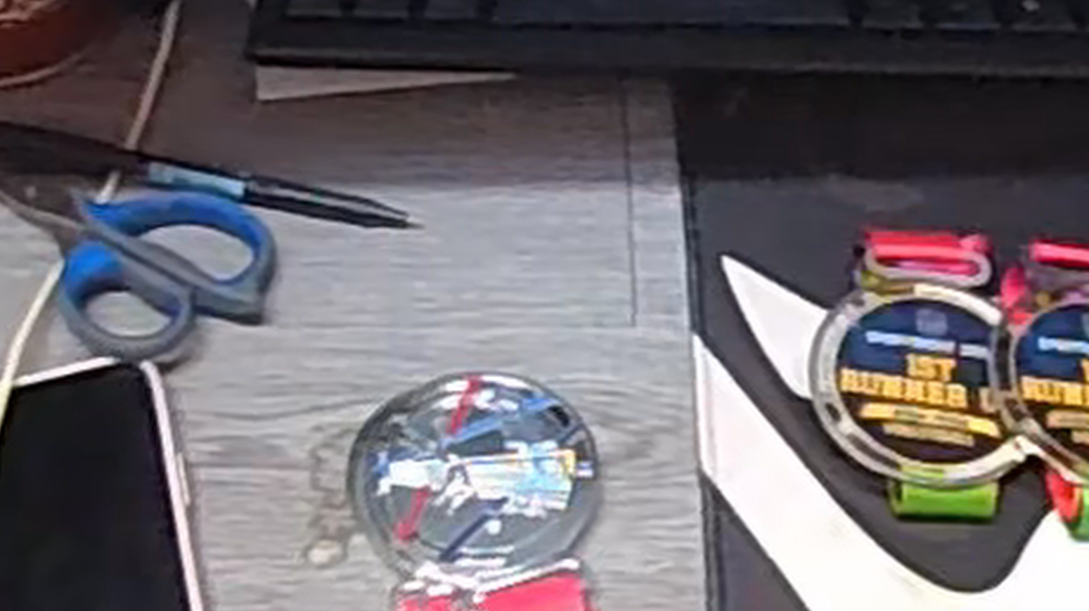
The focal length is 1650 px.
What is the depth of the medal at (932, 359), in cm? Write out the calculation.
Opposite edges: (915, 231), (915, 520)
Actual size ≈ 8.2 cm
Size in pixels = 520 - 231 = 289 px
Depth = focal length · actual size / size in pixels = 1650 · 8.2 / 289 = 46.8 cm
